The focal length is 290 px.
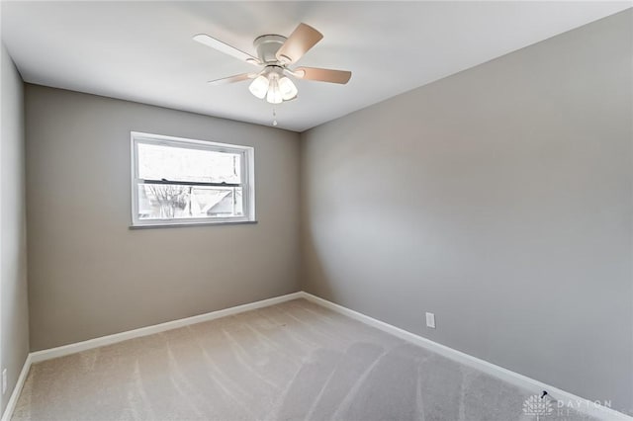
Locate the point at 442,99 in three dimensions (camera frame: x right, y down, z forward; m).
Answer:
(1.10, -0.97, 2.56)

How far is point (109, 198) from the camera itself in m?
2.86

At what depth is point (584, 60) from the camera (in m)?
1.83

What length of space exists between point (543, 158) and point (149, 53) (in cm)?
282

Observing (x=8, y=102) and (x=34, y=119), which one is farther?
(x=34, y=119)

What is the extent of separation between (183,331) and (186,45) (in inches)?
106

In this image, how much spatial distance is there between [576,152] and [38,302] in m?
4.28

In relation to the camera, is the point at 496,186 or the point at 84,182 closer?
the point at 496,186

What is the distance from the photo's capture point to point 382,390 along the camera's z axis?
6.76 ft

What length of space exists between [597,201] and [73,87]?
4.08 metres

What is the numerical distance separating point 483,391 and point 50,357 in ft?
11.5

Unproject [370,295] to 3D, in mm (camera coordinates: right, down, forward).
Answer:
(595, 945, 3254)

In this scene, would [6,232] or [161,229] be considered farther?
[161,229]

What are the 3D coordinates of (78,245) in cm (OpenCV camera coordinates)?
(-219, 32, 272)

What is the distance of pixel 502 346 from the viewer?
7.27 feet

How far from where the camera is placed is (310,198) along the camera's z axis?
4.09 metres

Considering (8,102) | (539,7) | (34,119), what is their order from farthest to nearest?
(34,119)
(8,102)
(539,7)

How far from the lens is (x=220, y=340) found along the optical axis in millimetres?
2891

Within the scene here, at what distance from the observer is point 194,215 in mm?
3459

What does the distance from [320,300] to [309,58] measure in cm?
290

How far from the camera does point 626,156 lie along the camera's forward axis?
5.57 ft

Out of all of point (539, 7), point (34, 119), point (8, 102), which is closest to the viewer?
point (539, 7)

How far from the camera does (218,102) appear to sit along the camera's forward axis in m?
3.02
